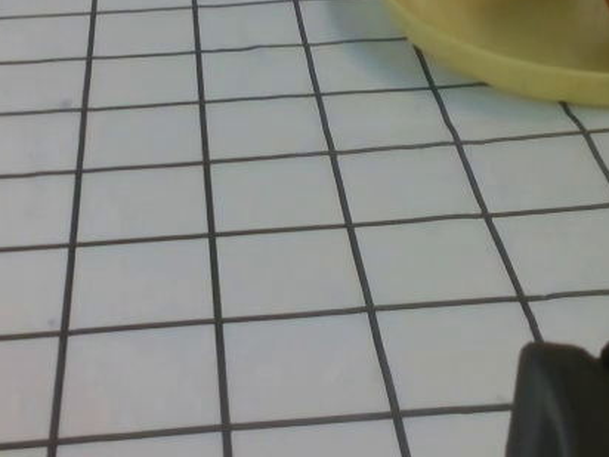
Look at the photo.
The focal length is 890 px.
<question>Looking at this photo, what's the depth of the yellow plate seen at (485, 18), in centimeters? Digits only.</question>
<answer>42.1</answer>
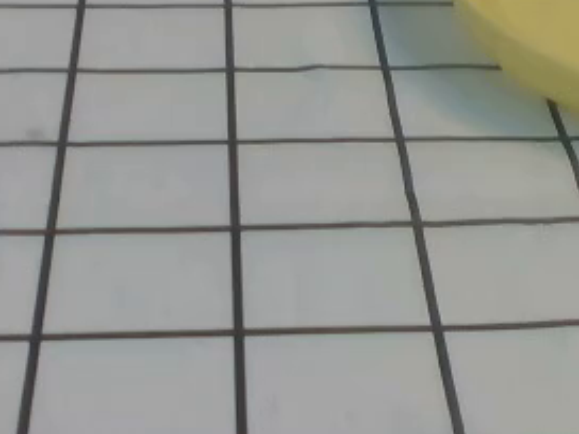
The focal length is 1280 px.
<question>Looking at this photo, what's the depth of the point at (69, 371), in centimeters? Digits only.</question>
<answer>30.5</answer>
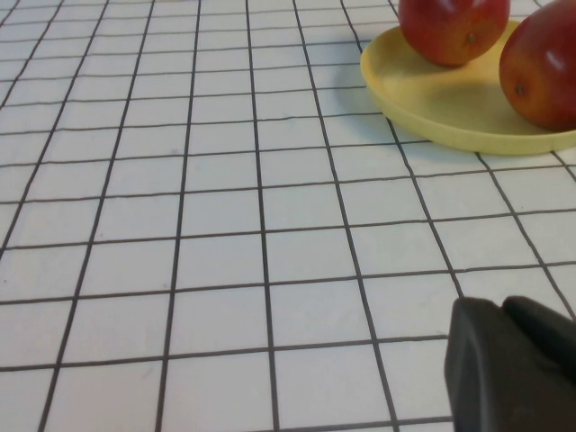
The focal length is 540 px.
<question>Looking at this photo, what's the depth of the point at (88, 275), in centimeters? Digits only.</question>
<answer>29.7</answer>
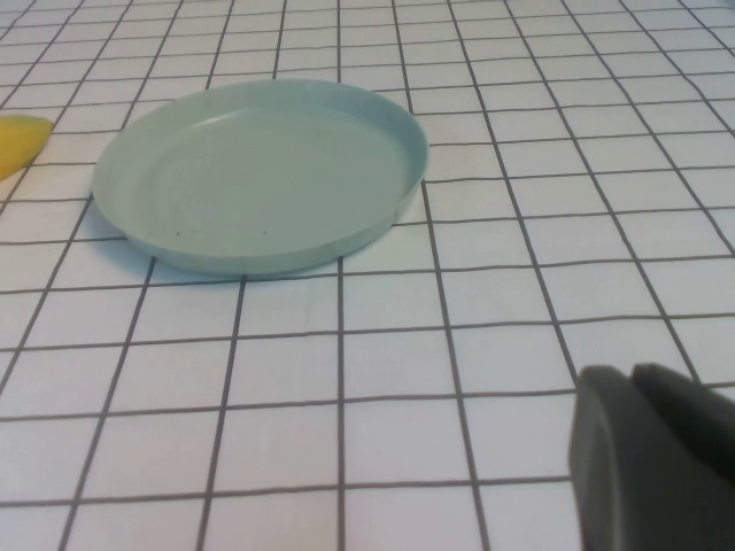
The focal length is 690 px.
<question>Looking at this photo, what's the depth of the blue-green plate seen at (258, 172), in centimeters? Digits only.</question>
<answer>43.0</answer>
